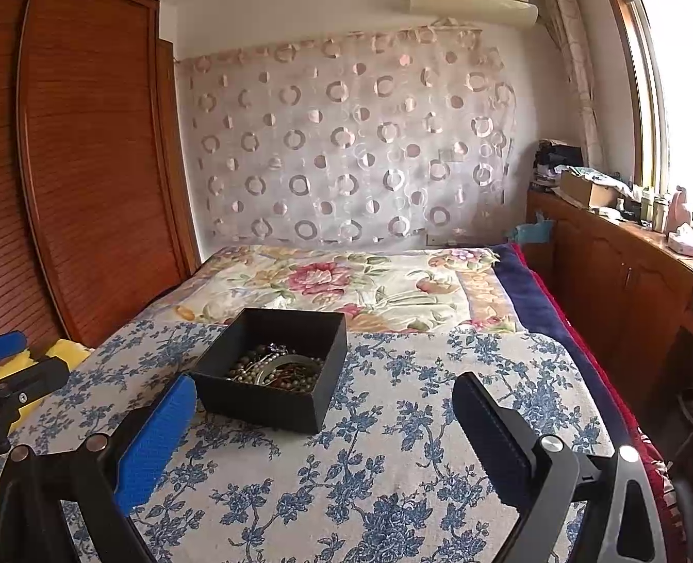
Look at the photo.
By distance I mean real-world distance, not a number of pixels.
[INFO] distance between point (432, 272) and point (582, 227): 0.93 m.
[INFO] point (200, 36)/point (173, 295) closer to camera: Point (173, 295).
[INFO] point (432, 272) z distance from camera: 1.26 m.
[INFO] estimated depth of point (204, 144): 2.03 m.
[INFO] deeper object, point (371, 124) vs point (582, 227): Point (371, 124).
